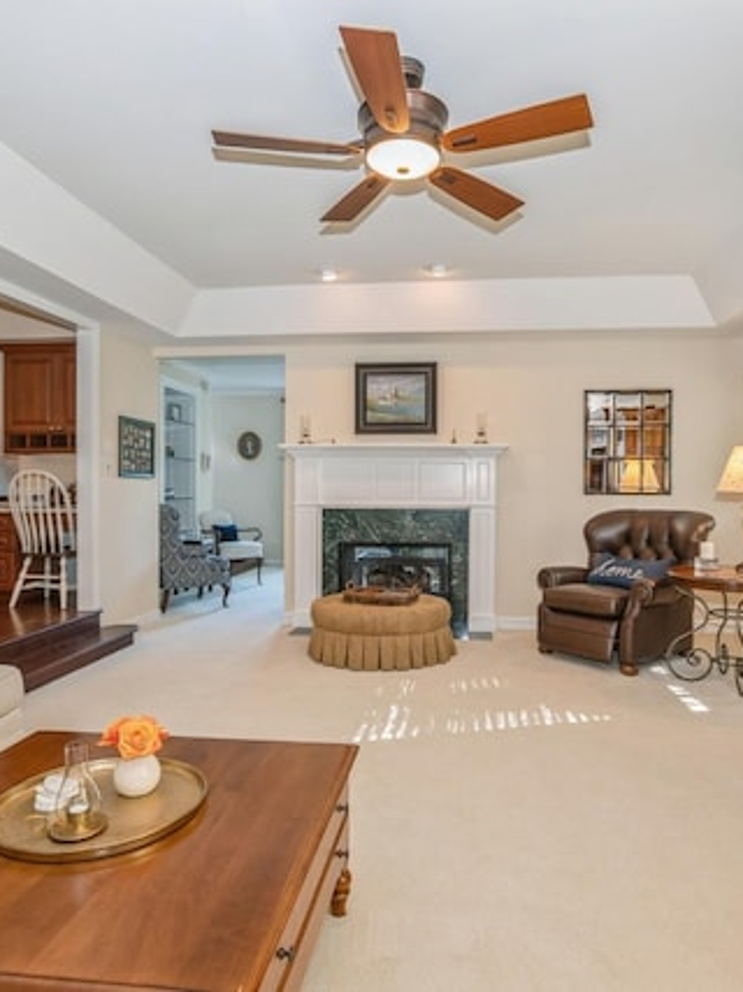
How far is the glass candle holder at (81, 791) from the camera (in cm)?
156.9
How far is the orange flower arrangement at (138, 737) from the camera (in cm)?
165.3
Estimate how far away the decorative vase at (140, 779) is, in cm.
169.9
